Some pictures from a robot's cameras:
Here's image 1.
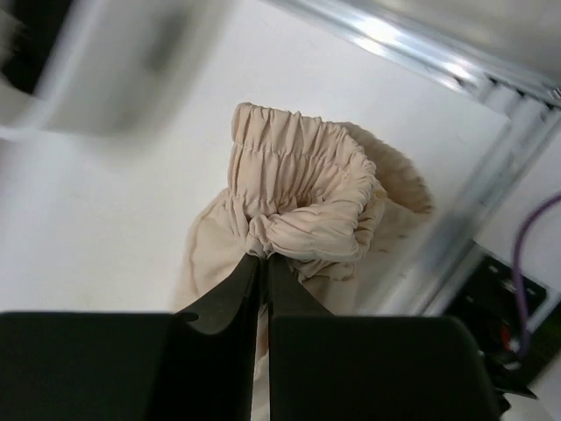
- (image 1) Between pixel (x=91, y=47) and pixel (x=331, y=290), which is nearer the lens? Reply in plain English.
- Looks like pixel (x=331, y=290).
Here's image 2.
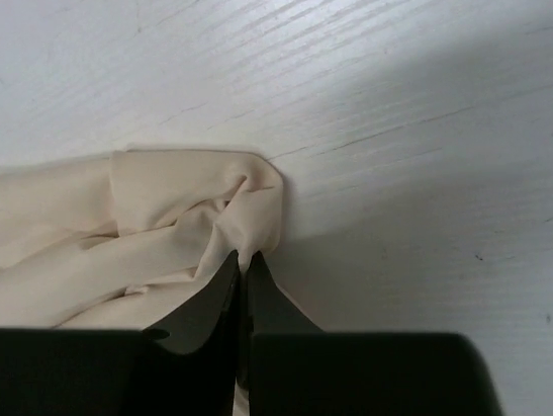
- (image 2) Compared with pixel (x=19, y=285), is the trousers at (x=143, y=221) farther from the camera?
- no
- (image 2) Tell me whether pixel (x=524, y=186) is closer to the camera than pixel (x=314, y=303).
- yes
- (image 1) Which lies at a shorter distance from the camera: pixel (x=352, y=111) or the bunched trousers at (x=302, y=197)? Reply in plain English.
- Should be the bunched trousers at (x=302, y=197).
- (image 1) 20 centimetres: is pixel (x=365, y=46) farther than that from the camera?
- yes
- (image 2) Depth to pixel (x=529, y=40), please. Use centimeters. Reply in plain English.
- It's about 9.5 centimetres away.
